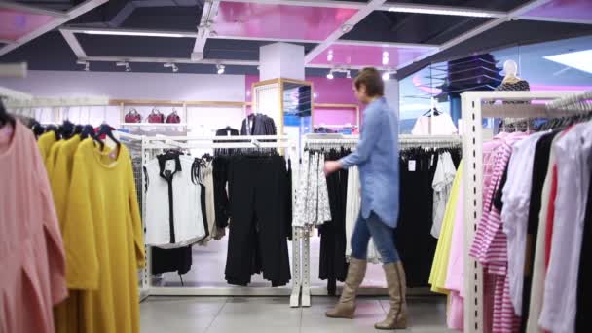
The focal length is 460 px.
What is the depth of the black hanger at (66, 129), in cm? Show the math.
Opposite edges: (67, 119), (67, 139)
Physical size ≈ 8.2 cm
Apparent size = 139 − 119 = 20 px
Distance = focal length × physical size / apparent size = 460 × 8.2 / 20 = 188.6 cm
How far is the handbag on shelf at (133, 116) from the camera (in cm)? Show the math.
Opposite edges: (124, 117), (141, 117)
Physical size ≈ 31.9 cm
Apparent size = 141 − 124 = 17 px
Distance = focal length × physical size / apparent size = 460 × 31.9 / 17 = 863.2 cm
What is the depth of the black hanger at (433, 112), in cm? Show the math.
Opposite edges: (421, 115), (441, 113)
Physical size ≈ 22.3 cm
Apparent size = √((441 − 421)² + (115 − 113)²) = 20 px
Distance = focal length × physical size / apparent size = 460 × 22.3 / 20 = 512.9 cm
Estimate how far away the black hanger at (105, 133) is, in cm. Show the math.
Opposite edges: (94, 139), (117, 139)
Physical size ≈ 10.4 cm
Apparent size = 117 − 94 = 23 px
Distance = focal length × physical size / apparent size = 460 × 10.4 / 23 = 208.0 cm
